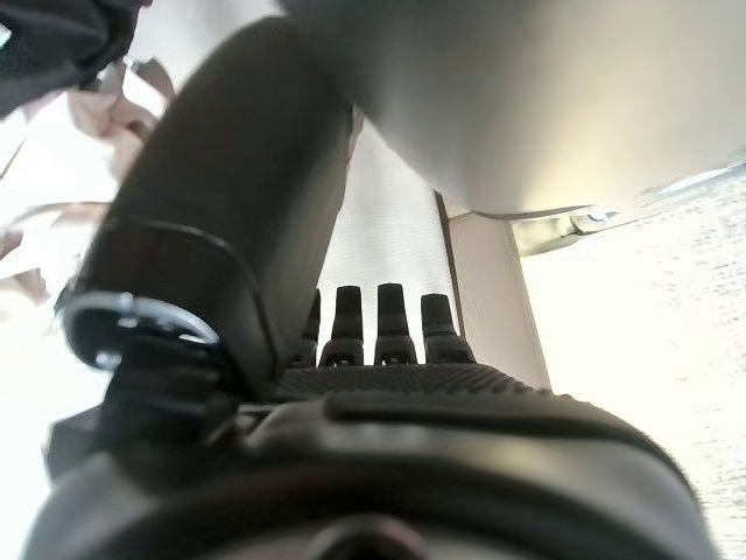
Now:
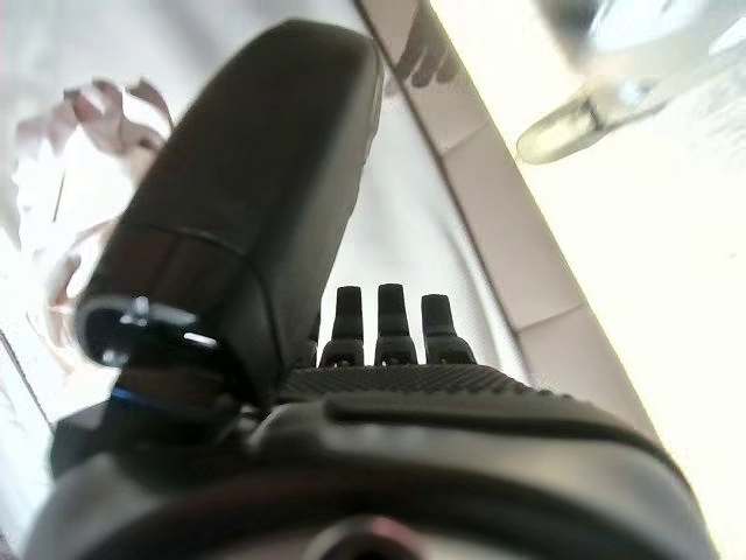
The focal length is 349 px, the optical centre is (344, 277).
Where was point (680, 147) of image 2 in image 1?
[689, 278]
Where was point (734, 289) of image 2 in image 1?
[703, 432]
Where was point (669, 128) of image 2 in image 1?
[684, 256]
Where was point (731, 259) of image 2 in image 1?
[708, 402]
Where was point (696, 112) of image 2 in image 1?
[714, 248]
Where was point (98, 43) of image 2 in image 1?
out of view
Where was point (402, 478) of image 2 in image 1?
on the gripper
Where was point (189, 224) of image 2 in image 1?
on the gripper
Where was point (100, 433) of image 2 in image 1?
on the gripper
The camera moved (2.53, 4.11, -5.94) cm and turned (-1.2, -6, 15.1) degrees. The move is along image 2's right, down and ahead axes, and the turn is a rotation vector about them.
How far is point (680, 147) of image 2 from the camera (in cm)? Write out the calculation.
In image 1: (689, 278)
Lens distortion: small
With the camera's turn undone = (689, 278) rotated by (1.2, 6, -15.1) degrees = (756, 164)
Parallax in x = 756 − 680 = 76 px
Pixels from centre = 756 − 344 = 412 px
Depth = (focal length × move right − pixels from centre × move ahead) / parallax = (349 × 2.53 − 412 × (-5.94)) / 76 = (882.97 − (-2447.28)) / 76 = 3330.25 / 76 = 43.8 cm
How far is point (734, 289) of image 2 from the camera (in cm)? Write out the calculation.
In image 1: (703, 432)
Lens distortion: small
With the camera's turn undone = (703, 432) rotated by (1.2, 6, -15.1) degrees = (817, 327)
Parallax in x = 817 − 734 = 83 px
Pixels from centre = 817 − 344 = 473 px
Depth = (focal length × move right − pixels from centre × move ahead) / parallax = (349 × 2.53 − 473 × (-5.94)) / 83 = (882.97 − (-2809.62)) / 83 = 3692.59 / 83 = 44.5 cm
